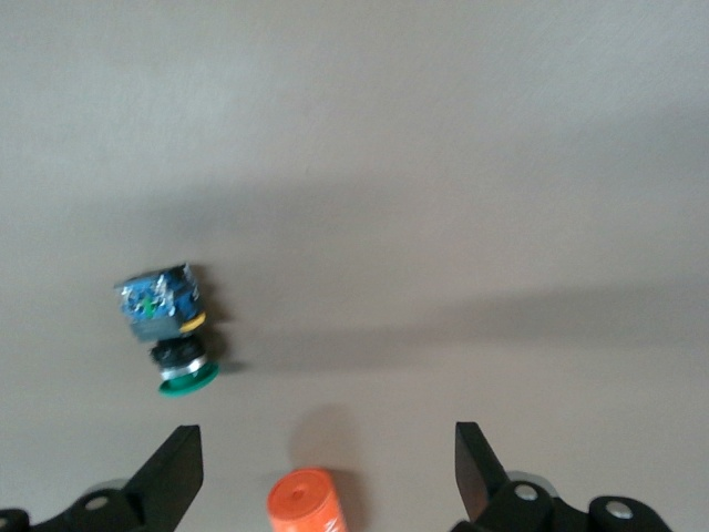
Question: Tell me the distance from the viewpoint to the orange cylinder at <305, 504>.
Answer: The orange cylinder at <305, 504> sits about 28.6 centimetres away.

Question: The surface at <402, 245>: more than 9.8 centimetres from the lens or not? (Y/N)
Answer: Y

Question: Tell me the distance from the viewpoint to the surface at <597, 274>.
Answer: Close to 23.2 centimetres.

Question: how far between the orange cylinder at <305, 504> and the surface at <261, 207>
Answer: Estimated: 19.8 centimetres.

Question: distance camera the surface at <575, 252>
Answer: 23.0 centimetres.

